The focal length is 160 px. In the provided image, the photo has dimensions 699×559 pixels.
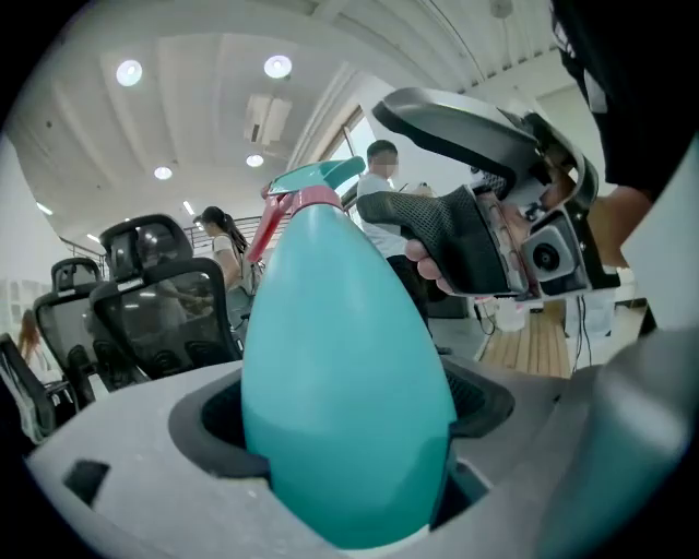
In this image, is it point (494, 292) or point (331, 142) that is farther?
point (331, 142)

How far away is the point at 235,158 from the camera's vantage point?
3.778 metres

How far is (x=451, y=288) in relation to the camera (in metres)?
0.105

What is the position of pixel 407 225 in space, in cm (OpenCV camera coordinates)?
(4.1, -3.7, 10.8)

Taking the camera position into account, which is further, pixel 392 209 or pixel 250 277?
pixel 250 277

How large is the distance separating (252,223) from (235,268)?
5085 millimetres

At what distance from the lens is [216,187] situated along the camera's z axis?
4.039 metres

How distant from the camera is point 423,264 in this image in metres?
0.112

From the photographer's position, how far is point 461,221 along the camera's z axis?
0.103 m

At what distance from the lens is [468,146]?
1.94 inches

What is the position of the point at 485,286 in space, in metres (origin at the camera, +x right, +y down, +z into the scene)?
(0.096, 0.006, 0.097)

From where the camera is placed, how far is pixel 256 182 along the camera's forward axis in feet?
15.444

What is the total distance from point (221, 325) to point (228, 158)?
595.2 cm

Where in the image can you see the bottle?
(343, 404)

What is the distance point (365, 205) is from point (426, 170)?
2712mm

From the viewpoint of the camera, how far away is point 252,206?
16.072 ft

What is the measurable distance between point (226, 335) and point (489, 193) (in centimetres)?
71.7
